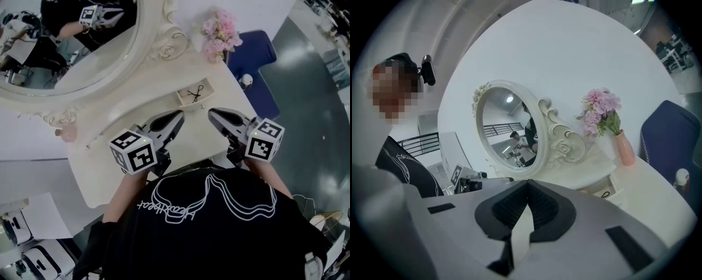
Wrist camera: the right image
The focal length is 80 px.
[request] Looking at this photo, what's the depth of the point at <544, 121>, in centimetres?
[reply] About 34.9 centimetres from the camera.
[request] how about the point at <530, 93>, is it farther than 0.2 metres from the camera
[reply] yes
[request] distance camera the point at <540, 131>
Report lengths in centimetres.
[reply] The point at <540, 131> sits about 35.9 centimetres away.
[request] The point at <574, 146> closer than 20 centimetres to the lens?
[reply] no
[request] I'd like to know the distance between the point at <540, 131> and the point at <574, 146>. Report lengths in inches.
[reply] That's roughly 6.4 inches.
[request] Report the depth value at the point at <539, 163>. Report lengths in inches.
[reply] It's about 15.7 inches away.
